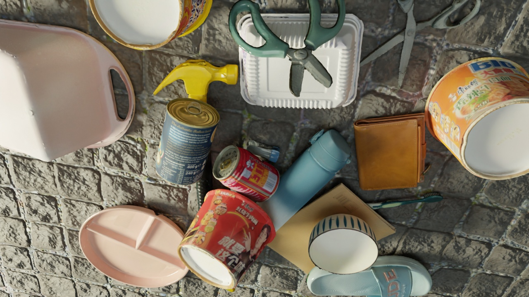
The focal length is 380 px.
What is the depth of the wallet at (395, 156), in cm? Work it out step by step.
Edges: (390, 116), (390, 189)
Actual span parallel to the image plane ≈ 11.7 cm
Apparent span = 189 − 116 = 73 px
Distance = focal length × actual span ÷ apparent span = 380 × 11.7 ÷ 73 = 60.9 cm
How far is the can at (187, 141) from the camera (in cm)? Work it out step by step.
Edges: (195, 99), (178, 184)
Actual span parallel to the image plane ≈ 12.9 cm
Apparent span = √((195 − 178)² + (184 − 99)²) = 87 px
Distance = focal length × actual span ÷ apparent span = 380 × 12.9 ÷ 87 = 56.3 cm
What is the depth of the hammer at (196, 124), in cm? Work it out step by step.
Edges: (232, 63), (198, 206)
Actual span parallel to the image plane ≈ 24.4 cm
Apparent span = √((232 − 198)² + (206 − 63)²) = 147 px
Distance = focal length × actual span ÷ apparent span = 380 × 24.4 ÷ 147 = 63.1 cm
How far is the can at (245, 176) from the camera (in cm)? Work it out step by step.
Edges: (217, 156), (275, 191)
Actual span parallel to the image plane ≈ 10.9 cm
Apparent span = √((275 − 217)² + (191 − 156)²) = 68 px
Distance = focal length × actual span ÷ apparent span = 380 × 10.9 ÷ 68 = 60.9 cm
